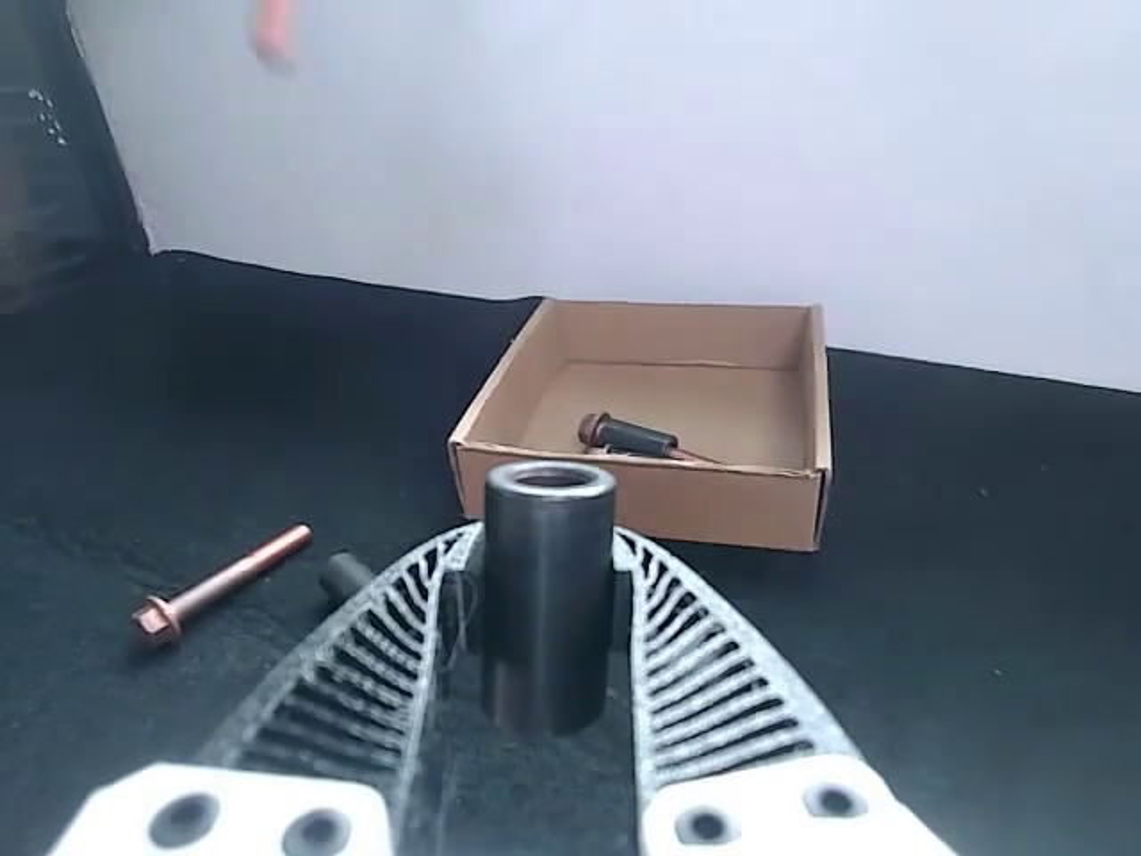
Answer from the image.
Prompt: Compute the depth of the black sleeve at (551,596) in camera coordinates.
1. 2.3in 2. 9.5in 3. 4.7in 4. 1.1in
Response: 3.

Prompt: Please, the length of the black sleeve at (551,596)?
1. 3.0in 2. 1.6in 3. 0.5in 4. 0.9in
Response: 2.

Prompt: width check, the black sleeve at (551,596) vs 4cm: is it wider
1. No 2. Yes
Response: 1.

